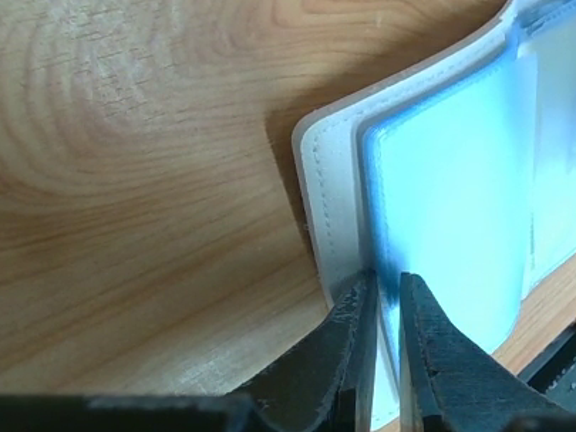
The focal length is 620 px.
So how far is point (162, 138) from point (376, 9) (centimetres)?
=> ~5.0 cm
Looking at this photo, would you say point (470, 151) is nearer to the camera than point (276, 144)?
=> No
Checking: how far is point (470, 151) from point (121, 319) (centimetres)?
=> ~8.6 cm
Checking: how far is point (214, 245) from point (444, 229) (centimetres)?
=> ~6.1 cm
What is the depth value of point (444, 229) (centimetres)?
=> ~15.1 cm
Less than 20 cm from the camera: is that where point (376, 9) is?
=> Yes
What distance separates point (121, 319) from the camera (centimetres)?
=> ~11.6 cm
